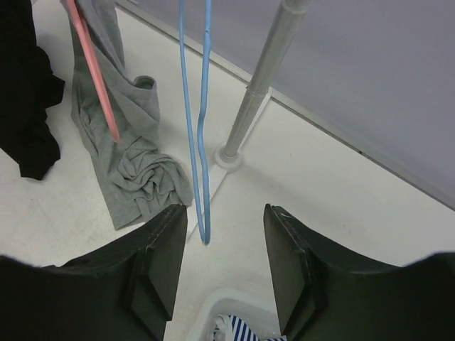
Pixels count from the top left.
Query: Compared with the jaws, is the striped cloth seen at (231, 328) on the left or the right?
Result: Right, as far as I can tell.
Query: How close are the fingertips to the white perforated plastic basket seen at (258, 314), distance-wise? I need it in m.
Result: Around 0.343m to the white perforated plastic basket.
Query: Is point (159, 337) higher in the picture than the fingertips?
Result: No.
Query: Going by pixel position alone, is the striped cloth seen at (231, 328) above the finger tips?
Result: No.
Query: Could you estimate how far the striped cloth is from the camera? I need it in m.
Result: The striped cloth sits about 0.434m away.
